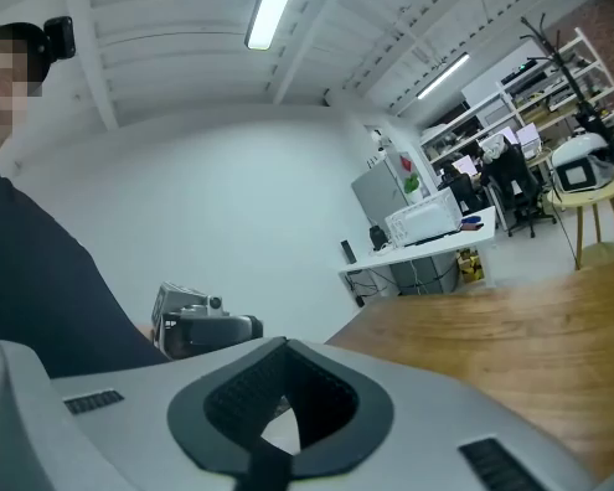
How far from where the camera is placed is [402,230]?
4.309 feet

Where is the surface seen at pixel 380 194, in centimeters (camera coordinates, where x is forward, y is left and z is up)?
(184.4, -75.6, 52.5)

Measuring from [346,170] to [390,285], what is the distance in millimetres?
1417

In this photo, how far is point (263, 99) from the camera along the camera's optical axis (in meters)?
1.857

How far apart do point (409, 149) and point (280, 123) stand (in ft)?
9.114

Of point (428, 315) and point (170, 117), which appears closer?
point (428, 315)

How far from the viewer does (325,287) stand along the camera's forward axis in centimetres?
164.4

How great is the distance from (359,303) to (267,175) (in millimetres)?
1492

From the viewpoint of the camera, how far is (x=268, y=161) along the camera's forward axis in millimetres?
1675

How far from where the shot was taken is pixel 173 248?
1.148 metres

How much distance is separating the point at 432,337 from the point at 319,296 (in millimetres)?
1185

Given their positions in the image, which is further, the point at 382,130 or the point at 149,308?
the point at 382,130

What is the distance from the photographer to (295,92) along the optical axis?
2093mm

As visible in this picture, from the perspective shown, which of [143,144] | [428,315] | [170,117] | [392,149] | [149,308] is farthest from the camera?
[392,149]

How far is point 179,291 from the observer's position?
21.9 centimetres

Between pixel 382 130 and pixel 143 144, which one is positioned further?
pixel 382 130

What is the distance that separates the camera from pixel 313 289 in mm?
1583

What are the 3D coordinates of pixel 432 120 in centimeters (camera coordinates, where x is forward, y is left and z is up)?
(387.6, -329.0, 317.4)

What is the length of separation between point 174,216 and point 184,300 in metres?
1.306

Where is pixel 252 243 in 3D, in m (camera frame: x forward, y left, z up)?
(1.434, 0.430, 0.014)

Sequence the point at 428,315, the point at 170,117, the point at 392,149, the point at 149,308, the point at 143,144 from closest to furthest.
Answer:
the point at 428,315 → the point at 149,308 → the point at 143,144 → the point at 170,117 → the point at 392,149

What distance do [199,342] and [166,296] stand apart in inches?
3.25

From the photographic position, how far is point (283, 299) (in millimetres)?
1445
